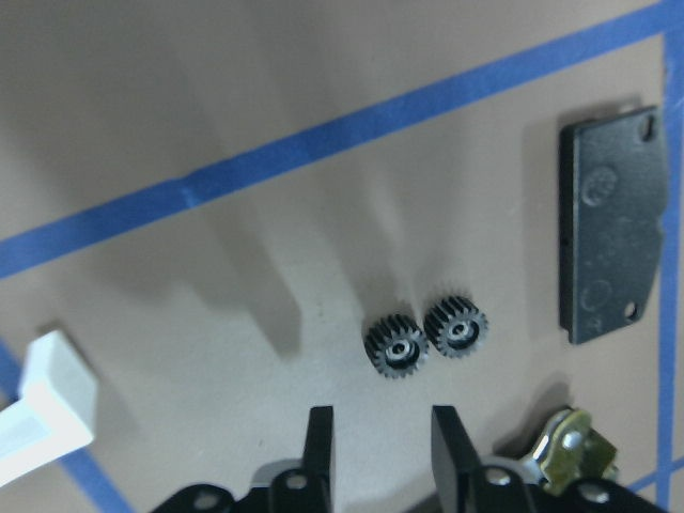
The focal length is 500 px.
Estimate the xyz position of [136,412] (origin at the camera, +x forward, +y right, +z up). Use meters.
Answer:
(0.166, -0.070, -0.051)

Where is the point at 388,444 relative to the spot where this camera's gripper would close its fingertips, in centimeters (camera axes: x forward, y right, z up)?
(4.6, 0.6, -2.0)

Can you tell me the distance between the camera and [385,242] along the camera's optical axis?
0.169m

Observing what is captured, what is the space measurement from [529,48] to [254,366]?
138mm

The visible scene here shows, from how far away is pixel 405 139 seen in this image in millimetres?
157

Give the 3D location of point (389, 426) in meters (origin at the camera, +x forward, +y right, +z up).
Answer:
(0.202, 0.018, -0.069)

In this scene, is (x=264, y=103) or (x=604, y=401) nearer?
(x=264, y=103)

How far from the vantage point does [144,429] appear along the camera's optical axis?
0.556 feet

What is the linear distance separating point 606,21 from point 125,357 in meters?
0.189

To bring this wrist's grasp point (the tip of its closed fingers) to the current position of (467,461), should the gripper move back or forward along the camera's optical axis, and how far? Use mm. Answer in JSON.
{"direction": "back", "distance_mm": 38}

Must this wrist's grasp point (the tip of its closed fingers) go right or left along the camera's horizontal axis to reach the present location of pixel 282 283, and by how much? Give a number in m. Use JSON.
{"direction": "left", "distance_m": 0.033}

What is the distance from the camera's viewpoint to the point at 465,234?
0.177 meters

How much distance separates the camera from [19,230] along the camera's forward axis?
0.441 ft

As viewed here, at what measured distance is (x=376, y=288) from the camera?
0.574 feet

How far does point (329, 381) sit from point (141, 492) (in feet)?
0.257

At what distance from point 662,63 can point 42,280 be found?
0.214 meters

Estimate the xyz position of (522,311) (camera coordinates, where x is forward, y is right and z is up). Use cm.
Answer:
(19.9, 7.1, -2.1)

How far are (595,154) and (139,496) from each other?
201 millimetres

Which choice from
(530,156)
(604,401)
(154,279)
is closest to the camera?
(154,279)

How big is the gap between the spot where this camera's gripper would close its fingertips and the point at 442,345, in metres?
0.040

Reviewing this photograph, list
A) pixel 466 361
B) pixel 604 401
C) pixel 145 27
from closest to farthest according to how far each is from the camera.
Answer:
pixel 145 27, pixel 466 361, pixel 604 401

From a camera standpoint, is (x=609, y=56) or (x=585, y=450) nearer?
(x=609, y=56)

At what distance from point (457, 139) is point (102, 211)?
110 mm

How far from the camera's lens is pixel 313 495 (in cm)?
10.8

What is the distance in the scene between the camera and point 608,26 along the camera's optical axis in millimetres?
162

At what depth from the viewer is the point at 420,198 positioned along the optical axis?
0.546ft
